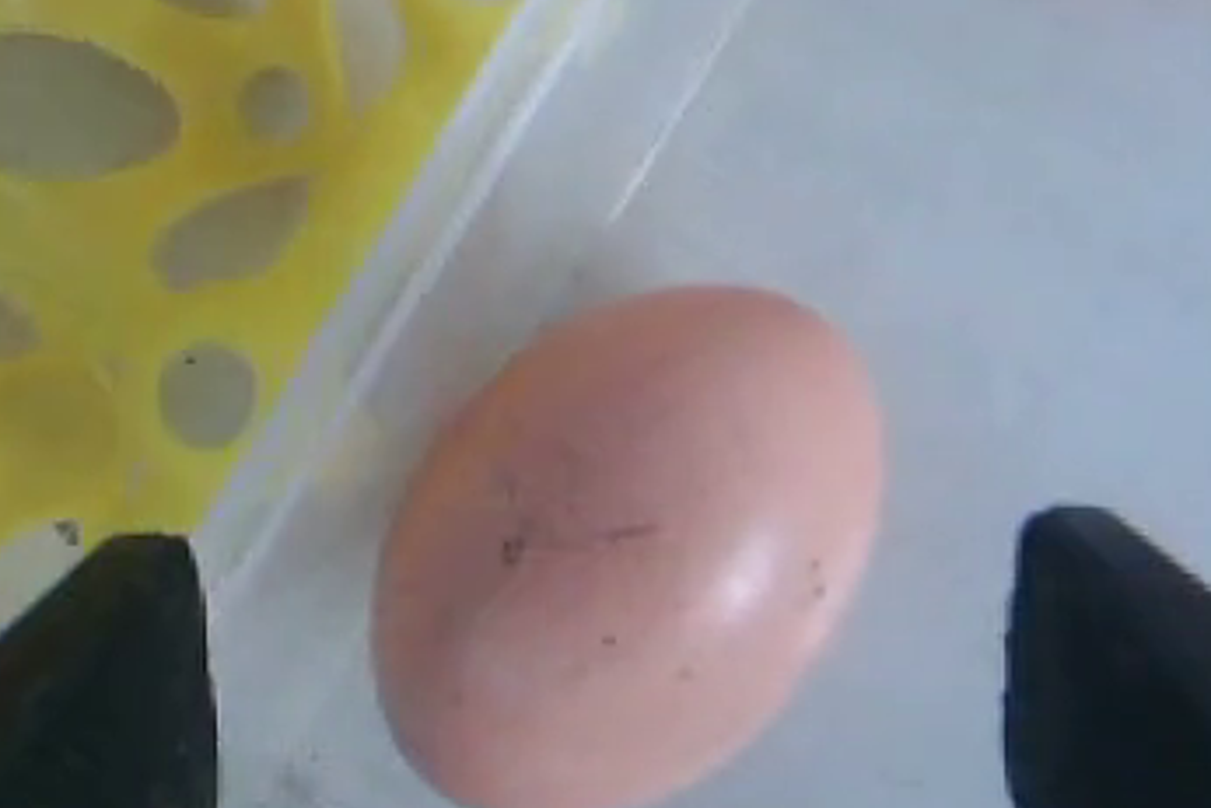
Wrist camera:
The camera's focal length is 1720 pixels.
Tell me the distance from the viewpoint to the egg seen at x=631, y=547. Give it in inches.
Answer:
6.1 inches
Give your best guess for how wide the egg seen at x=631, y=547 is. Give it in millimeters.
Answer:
43 millimeters
